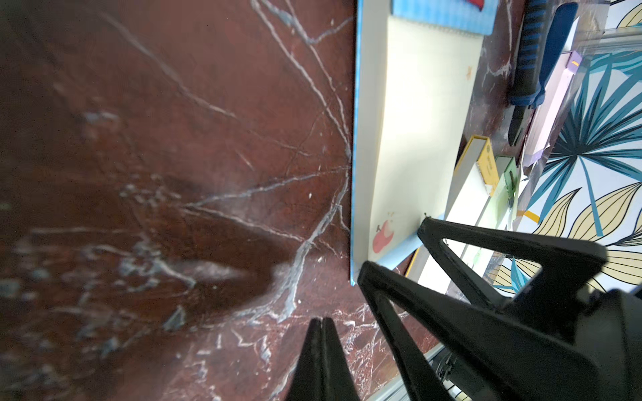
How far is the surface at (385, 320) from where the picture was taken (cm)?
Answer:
Approx. 10.5 cm.
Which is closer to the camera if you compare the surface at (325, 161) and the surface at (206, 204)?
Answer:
The surface at (206, 204).
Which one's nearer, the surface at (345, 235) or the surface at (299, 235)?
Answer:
The surface at (299, 235).
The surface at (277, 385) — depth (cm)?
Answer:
Approx. 12.8 cm.
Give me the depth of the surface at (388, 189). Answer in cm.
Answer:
Approx. 11.3 cm.
